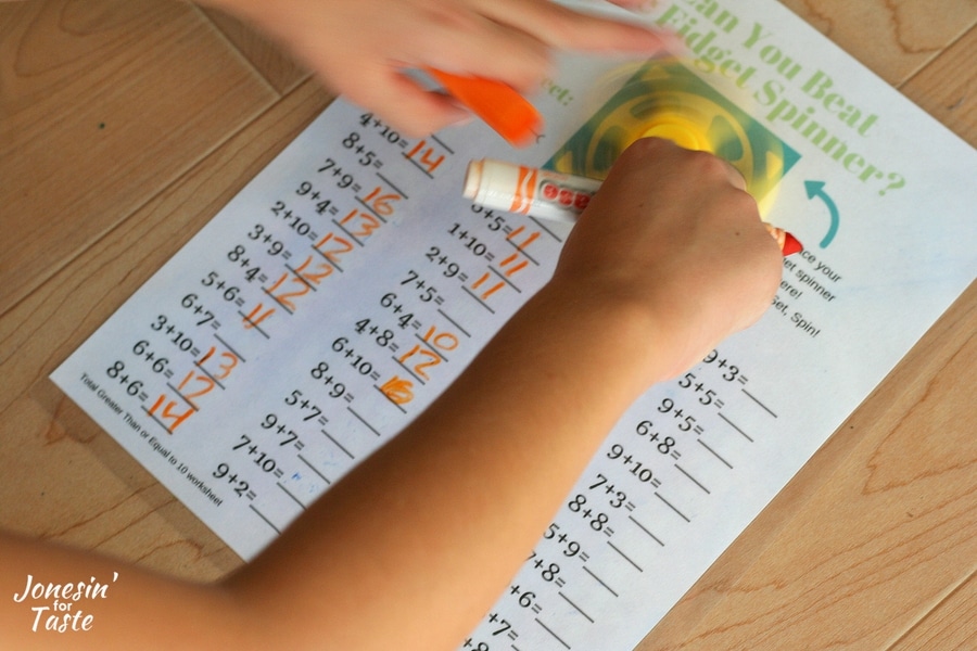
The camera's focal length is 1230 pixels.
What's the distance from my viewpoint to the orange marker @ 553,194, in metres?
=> around 0.420 m
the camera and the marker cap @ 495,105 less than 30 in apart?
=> yes
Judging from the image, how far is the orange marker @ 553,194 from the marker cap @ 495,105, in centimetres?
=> around 3.7 cm
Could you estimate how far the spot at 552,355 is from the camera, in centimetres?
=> around 37.1 cm
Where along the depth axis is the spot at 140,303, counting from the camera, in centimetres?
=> around 44.6 cm
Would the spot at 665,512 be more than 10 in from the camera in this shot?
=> yes
